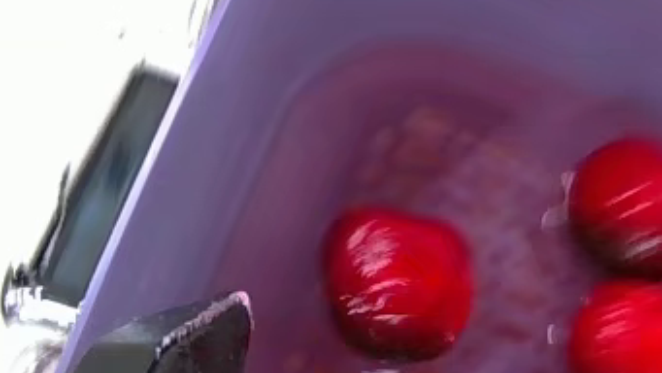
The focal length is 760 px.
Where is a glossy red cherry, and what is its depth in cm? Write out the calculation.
Location: (397, 269)
Edges: (398, 212), (398, 358)
Size in pixels = 358 - 212 = 146 px
True size ≈ 2.9 cm
Depth = focal length × true size / size in pixels = 760 × 2.9 / 146 = 15.1 cm
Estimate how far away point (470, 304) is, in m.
0.16
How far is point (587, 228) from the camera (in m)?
0.17
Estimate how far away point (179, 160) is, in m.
0.12
